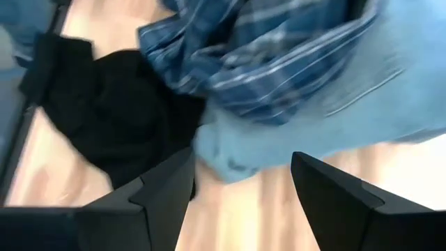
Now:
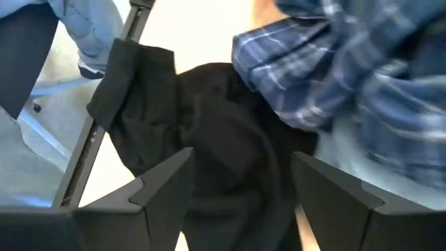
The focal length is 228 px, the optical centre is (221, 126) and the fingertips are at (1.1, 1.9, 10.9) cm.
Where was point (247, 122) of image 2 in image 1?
[149, 94]
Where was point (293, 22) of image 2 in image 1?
[175, 20]
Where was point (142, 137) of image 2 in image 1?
[68, 108]
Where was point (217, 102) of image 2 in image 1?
[128, 79]
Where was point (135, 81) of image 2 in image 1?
[59, 67]
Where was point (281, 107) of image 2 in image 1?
[169, 80]
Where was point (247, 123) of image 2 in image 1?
[148, 95]
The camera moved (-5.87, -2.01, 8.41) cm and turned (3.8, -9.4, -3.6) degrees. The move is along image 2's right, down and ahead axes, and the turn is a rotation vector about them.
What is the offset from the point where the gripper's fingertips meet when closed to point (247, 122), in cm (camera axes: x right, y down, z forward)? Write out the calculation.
Match in image 1: (149, 94)
Lens distortion: small
Corrected for the turn = (149, 94) rotated by (-3.8, 9.4, 3.6) degrees = (190, 107)
Parallax in x = 190 − 247 = -57 px
Pixels from centre = 190 − 221 = -31 px
Depth = (focal length × move right − pixels from centre × move ahead) / parallax = (228 × (-5.87) − (-31) × 8.41) / (-57) = (-1338.36 − (-260.71)) / (-57) = -1077.65 / (-57) = 18.9 cm
Right of the camera = (x − centre x) × depth / focal length = (247 − 221) × 18.9 / 228 = 2.2 cm
Down from the camera = (y − centre y) × depth / focal length = (122 − 126) × 18.9 / 228 = -0.3 cm
From the fingertips = (right, down, depth) − fingertips = (2.2, -0.3, 18.9) − (1.1, 1.9, 10.9) = (1.1, -2.2, 8.0) cm
Is that point where the fingertips would close? no
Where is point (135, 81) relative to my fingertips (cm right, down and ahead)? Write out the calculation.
Match in image 1: (59, 67)
Lens distortion: small, but the shift is too small to rely on once the turn is undone
Depth by eye ≈ 19.9 cm
Right of the camera = (x − centre x) × depth / focal length = (135 − 221) × 19.9 / 228 = -7.5 cm
Down from the camera = (y − centre y) × depth / focal length = (81 − 126) × 19.9 / 228 = -3.9 cm
From the fingertips = (right, down, depth) − fingertips = (-7.5, -3.9, 19.9) − (1.1, 1.9, 10.9) = (-8.6, -5.8, 9.0) cm
Is that point where the fingertips would close? no
